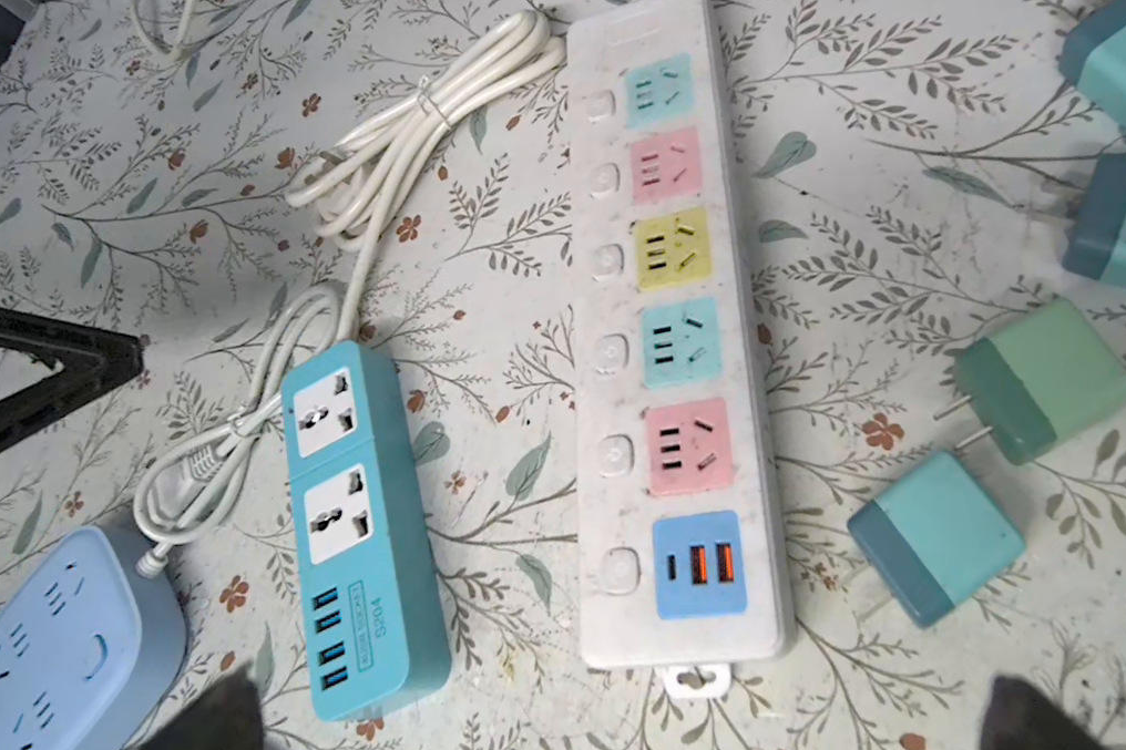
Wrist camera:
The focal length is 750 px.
1. If the robot clears objects from right to left in the image, which does it pick first, the white strip near x=679, y=335 or the teal plug near x=940, y=537? Answer in JSON.
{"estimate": "the teal plug"}
2. If we keep only the pixel columns to the right of the white strip near x=679, y=335's center, is the teal plug near x=940, y=537's center kept? Answer in JSON.
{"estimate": "yes"}
